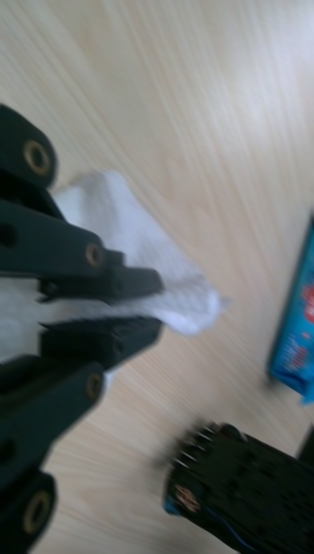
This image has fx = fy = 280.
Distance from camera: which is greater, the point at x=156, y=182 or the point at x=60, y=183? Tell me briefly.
That's the point at x=156, y=182.
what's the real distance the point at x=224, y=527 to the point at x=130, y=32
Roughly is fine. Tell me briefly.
Around 274 mm, point to point.
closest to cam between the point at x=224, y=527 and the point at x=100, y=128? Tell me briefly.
Going with the point at x=100, y=128.
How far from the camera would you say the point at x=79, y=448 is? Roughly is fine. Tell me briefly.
168 mm.
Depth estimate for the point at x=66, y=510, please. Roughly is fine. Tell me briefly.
The camera is 172 mm from the point at x=66, y=510.
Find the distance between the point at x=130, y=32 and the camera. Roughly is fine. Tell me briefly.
It's roughly 137 mm from the lens.
